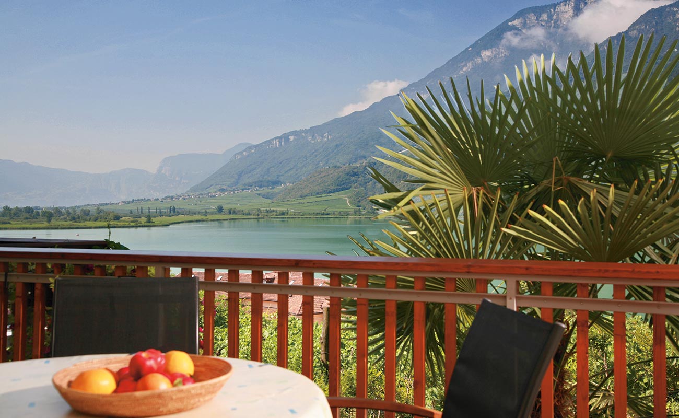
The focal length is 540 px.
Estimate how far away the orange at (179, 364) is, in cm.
108.3
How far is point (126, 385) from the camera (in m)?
0.988
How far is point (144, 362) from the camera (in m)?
1.017
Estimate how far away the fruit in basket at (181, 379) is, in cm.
102.9
